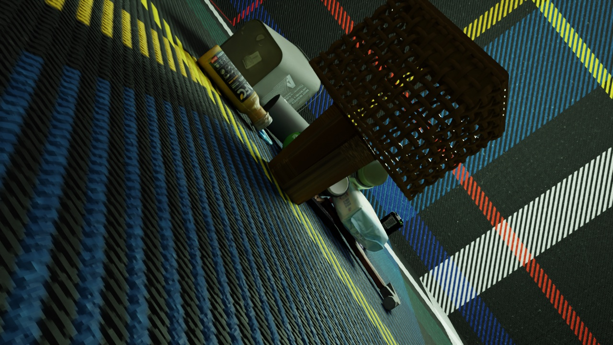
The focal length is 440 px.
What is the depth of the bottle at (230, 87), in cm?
88.9
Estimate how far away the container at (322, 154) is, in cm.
81.9
